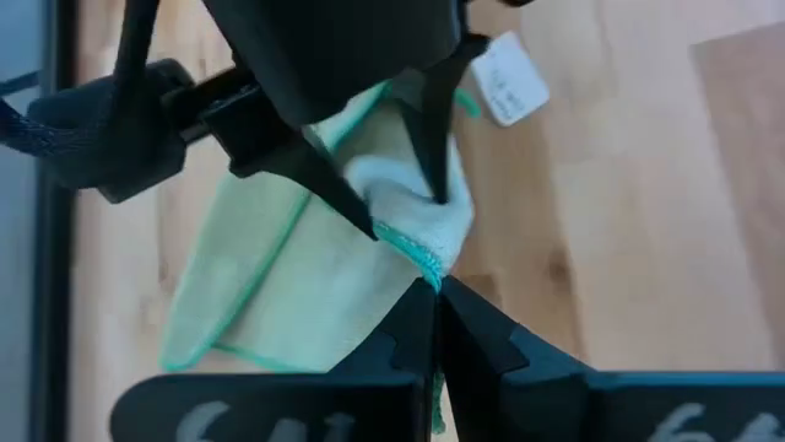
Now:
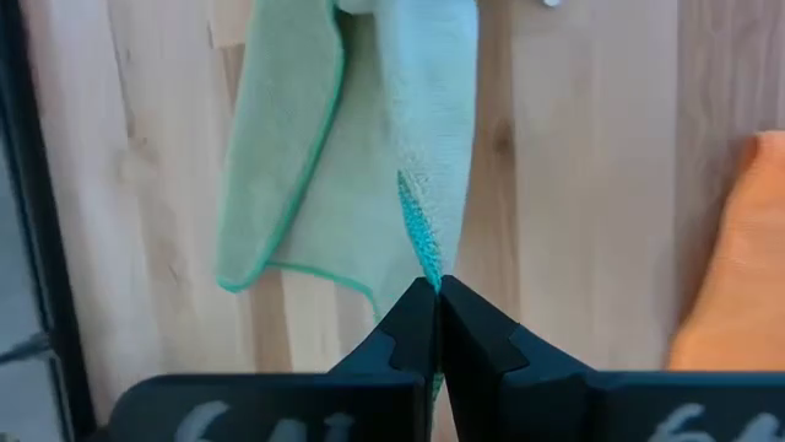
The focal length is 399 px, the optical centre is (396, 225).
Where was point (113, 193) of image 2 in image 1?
[135, 342]
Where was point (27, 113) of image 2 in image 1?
[61, 264]
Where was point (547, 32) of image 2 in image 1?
[585, 160]
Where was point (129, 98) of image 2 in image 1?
[164, 244]
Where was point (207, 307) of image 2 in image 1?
out of view
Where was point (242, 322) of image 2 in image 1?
out of view
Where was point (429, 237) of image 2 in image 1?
moved
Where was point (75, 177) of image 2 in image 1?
[97, 326]
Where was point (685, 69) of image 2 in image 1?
[735, 185]
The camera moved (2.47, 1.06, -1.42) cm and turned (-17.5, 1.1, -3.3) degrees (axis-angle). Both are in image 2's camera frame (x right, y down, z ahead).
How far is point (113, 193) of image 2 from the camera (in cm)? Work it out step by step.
Same point in image 1: (135, 342)
Lens distortion: small
With the camera's turn undone = (135, 342) rotated by (17.5, -1.1, 3.3) degrees = (131, 203)
Disparity in x = 131 - 113 = 18 px
Pixels from centre = 131 - 396 = -265 px
Depth = (focal length × move right - pixels from centre × move ahead) / disparity = (399 × 2.47 - (-265) × (-1.42)) / 18 = (985.53 - 376.3) / 18 = 609.23 / 18 = 33.8 cm
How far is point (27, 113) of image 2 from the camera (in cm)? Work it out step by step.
Same point in image 1: (61, 264)
Lens distortion: small
With the camera's turn undone = (61, 264) rotated by (17.5, -1.1, 3.3) degrees = (41, 120)
Disparity in x = 41 - 27 = 14 px
Pixels from centre = 41 - 396 = -355 px
Depth = (focal length × move right - pixels from centre × move ahead) / disparity = (399 × 2.47 - (-355) × (-1.42)) / 14 = (985.53 - 504.1) / 14 = 481.43 / 14 = 34.4 cm
